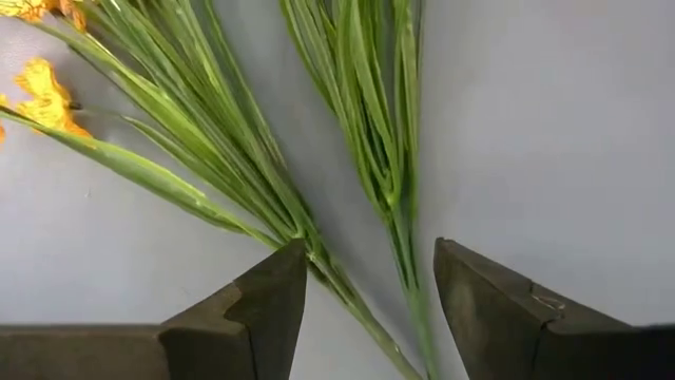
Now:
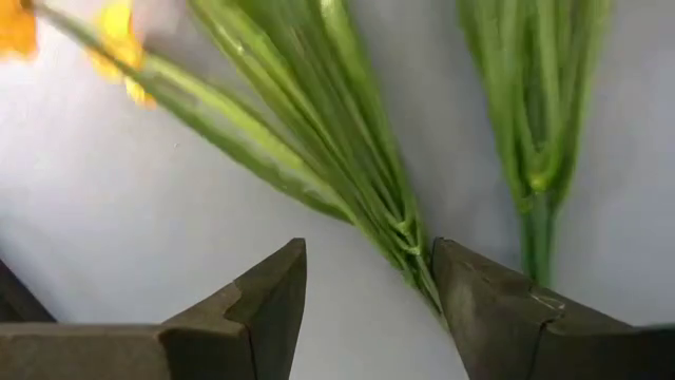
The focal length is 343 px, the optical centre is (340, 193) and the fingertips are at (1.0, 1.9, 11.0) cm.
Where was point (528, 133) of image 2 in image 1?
[375, 162]
